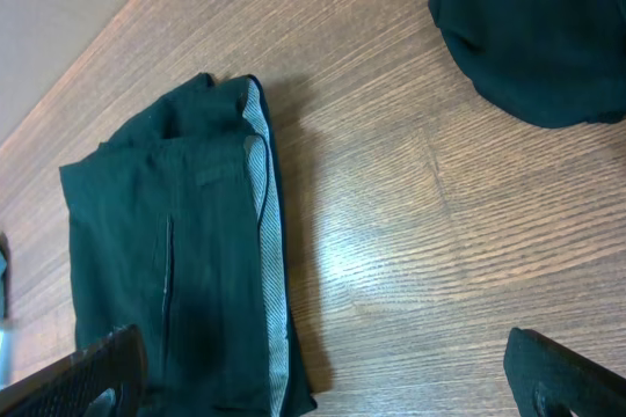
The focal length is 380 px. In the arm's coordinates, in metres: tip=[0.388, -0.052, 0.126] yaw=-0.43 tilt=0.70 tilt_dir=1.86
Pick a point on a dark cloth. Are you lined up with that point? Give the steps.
Dark cloth: at (570, 61)
Where the gripper would land if it went straight down: (450, 286)
Gap right in the picture ≈ 0.062 m
Gap up in the picture ≈ 0.108 m
Picture right, in the arm's axes = (cos(yaw), sin(yaw)) = (cos(-0.43), sin(-0.43)) = (0.909, -0.417)
Picture up, in the arm's axes = (-sin(yaw), cos(yaw)) = (0.417, 0.909)
Move = gap right × picture right + gap up × picture up = 0.062 × (0.909, -0.417) + 0.108 × (0.417, 0.909) = (0.101, 0.072) m
Goal = tip + move = (0.388, -0.052) + (0.101, 0.072) = (0.489, 0.020) m
Length of the move = √(0.101² + 0.072²) = 0.124 m
Lined up (within 0.02 m)? 0.124 ≥ 0.02, so no
